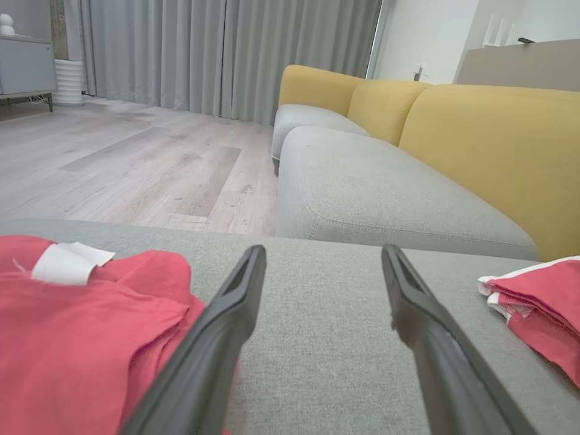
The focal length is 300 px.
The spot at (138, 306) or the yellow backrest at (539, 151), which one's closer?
spot at (138, 306)
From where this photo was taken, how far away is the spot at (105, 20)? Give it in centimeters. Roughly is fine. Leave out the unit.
303
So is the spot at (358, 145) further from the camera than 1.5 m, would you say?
no
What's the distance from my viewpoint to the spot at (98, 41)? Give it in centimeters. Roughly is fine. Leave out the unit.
310
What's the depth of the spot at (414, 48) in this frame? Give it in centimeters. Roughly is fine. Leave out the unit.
216
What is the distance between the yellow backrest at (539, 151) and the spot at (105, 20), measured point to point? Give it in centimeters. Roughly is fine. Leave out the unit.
379
